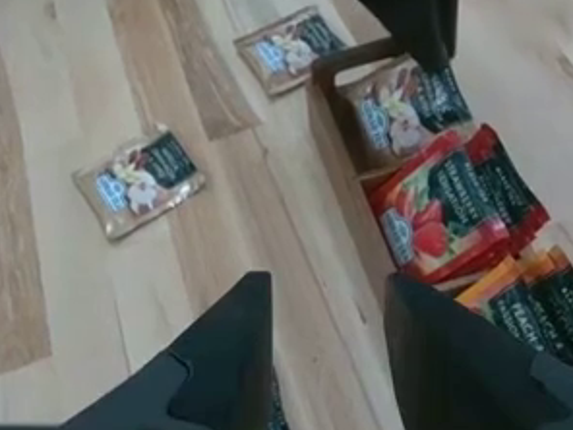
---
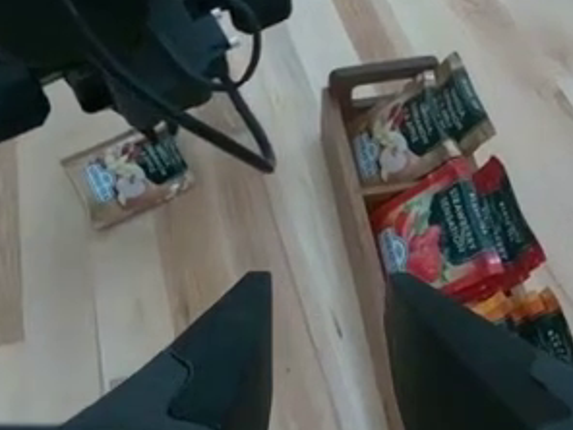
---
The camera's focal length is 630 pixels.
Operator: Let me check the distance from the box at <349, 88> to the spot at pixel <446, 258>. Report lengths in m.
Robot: My estimate is 0.129 meters.
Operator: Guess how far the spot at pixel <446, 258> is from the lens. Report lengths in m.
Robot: About 0.330 meters from the camera.
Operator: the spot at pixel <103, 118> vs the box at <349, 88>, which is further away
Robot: The spot at pixel <103, 118> is further.
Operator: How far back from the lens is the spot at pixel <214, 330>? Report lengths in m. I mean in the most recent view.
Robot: I'd estimate 0.082 meters.
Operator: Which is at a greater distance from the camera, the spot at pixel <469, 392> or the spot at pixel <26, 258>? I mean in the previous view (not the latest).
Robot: the spot at pixel <26, 258>
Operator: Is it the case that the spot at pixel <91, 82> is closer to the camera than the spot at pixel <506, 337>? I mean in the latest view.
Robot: no
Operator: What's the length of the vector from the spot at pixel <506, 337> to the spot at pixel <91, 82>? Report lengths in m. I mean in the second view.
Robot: roughly 0.296 meters
